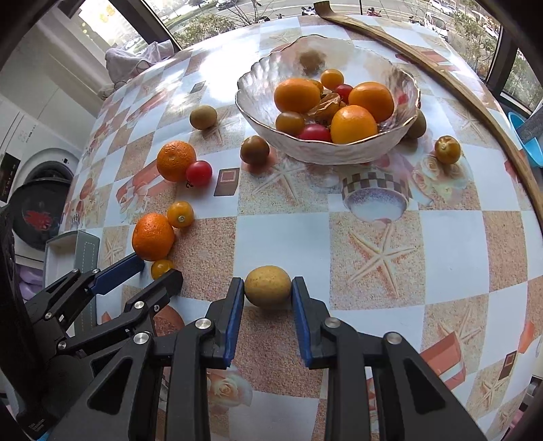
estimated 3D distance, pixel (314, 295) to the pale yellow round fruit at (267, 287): 0.03 m.
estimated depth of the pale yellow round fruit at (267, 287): 0.11 m.
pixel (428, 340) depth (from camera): 0.09 m.
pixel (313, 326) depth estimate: 0.08 m.
